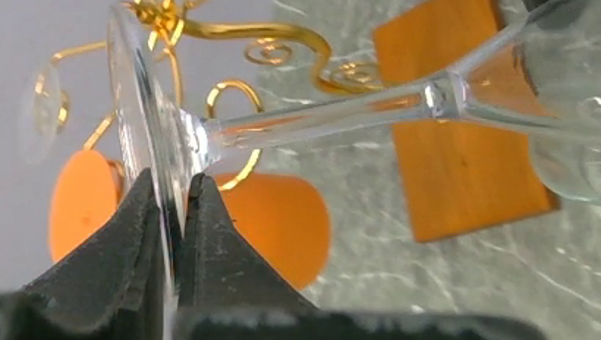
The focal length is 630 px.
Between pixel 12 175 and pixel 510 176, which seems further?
pixel 12 175

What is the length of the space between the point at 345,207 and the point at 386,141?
79mm

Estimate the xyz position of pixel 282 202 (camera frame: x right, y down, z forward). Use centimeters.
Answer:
(-1.3, 2.1, 42.2)

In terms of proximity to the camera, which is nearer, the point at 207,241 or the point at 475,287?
the point at 207,241

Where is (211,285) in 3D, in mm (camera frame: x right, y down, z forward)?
(-12, 15, 82)

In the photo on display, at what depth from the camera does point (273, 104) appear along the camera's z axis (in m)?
0.752

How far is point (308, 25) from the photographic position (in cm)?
72.7

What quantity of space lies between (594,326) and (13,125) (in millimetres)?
518

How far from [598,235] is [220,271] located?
468mm

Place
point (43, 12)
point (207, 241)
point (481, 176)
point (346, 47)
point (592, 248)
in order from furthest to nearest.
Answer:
point (346, 47) → point (43, 12) → point (481, 176) → point (592, 248) → point (207, 241)

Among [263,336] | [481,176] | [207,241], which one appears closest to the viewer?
[263,336]

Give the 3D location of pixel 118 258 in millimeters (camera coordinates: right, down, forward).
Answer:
(-26, 13, 90)

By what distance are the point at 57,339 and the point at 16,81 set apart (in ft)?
2.003

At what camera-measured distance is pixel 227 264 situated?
89 millimetres

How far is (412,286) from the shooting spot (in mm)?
596

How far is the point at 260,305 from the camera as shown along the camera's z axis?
0.077m

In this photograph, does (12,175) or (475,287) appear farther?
(12,175)

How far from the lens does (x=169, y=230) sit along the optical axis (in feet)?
0.343

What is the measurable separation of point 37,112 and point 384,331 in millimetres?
423

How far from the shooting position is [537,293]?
1.711 feet

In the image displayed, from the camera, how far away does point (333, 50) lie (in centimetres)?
69.5

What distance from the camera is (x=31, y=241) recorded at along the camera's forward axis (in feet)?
2.028

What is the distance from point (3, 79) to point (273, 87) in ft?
1.022
